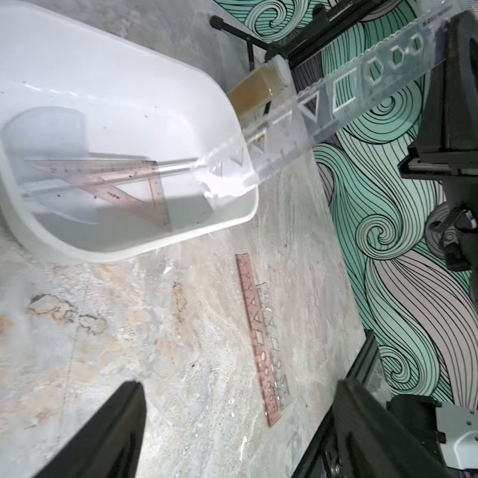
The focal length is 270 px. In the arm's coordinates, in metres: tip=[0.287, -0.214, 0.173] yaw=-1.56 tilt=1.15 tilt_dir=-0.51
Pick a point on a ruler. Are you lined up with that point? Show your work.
Ruler: pixel (265, 373)
Where the gripper would land if it went straight down: (66, 386)
Error right in the image: about 0.241 m
Error up in the image: about 0.008 m
Image right, in the arm's axes = (cos(yaw), sin(yaw)) = (cos(-1.56), sin(-1.56)) = (0.011, -1.000)
Image up, in the arm's axes = (-sin(yaw), cos(yaw)) = (1.000, 0.011)
Move = error right * image right + error up * image up = 0.241 * (0.011, -1.000) + 0.008 * (1.000, 0.011) = (0.011, -0.241) m
Goal = tip + move = (0.287, -0.214) + (0.011, -0.241) = (0.298, -0.455) m
Distance to move = sqrt(0.011^2 + (-0.241)^2) = 0.241 m
Lined up (within 0.02 m)? 0.241 >= 0.02, so no
